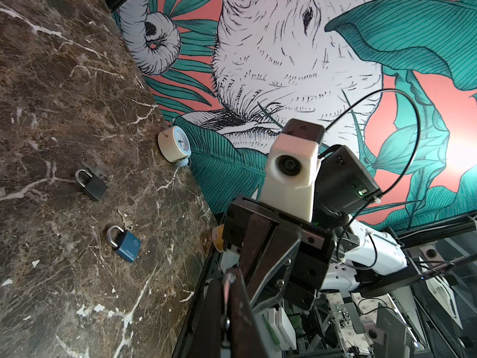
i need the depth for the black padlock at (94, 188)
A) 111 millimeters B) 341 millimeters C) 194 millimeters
B
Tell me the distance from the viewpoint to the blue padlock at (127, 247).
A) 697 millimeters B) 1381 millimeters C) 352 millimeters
C
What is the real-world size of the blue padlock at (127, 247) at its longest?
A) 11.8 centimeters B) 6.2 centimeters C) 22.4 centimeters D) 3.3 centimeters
B
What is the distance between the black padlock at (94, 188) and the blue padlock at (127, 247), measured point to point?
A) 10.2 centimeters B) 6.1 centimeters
A
